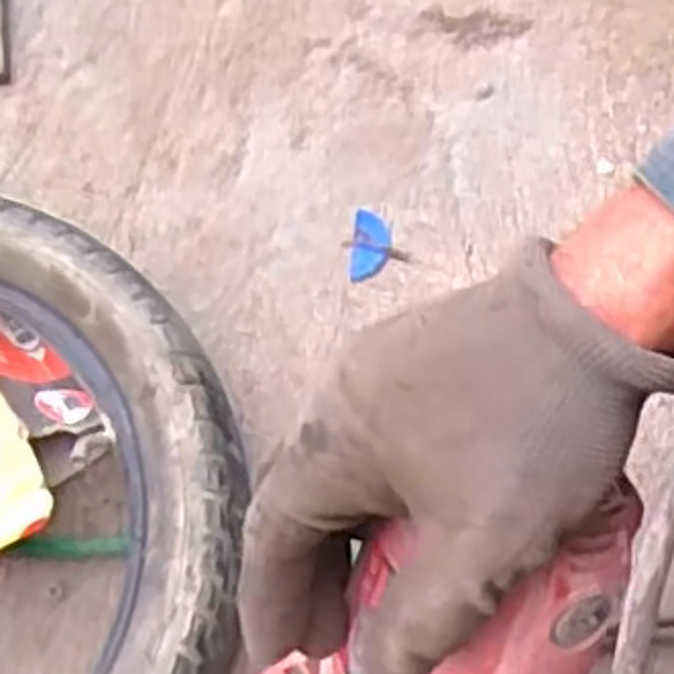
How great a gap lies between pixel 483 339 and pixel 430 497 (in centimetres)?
4.5

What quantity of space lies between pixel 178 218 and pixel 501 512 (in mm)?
390

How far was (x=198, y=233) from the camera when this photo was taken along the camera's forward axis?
661 mm

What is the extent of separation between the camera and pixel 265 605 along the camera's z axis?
37.0 cm

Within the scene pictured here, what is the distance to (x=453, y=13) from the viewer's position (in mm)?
682

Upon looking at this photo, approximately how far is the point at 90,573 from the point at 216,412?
4.47 inches

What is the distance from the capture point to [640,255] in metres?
0.311

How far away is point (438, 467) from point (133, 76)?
456mm

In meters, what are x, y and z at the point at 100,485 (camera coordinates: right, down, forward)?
(-0.115, 0.073, 0.609)

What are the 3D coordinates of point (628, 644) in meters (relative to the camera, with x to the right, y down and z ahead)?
(0.068, 0.072, 0.279)

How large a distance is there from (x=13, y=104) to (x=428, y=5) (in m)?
0.244

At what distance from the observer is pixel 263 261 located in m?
0.645

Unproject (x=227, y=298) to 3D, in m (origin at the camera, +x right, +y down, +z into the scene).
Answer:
(-0.057, -0.020, 0.648)

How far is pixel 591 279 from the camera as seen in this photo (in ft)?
1.039

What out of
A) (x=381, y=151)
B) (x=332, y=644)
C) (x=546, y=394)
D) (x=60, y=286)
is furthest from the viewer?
(x=381, y=151)

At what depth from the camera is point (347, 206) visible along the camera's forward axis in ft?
2.139

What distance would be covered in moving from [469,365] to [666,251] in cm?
5.9

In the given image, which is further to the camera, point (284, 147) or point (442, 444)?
point (284, 147)

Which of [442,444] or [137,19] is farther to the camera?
[137,19]

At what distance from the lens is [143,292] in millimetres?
573

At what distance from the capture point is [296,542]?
35.3 centimetres

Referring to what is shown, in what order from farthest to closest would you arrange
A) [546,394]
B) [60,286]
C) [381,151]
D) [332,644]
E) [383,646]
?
[381,151] > [60,286] > [332,644] > [383,646] > [546,394]
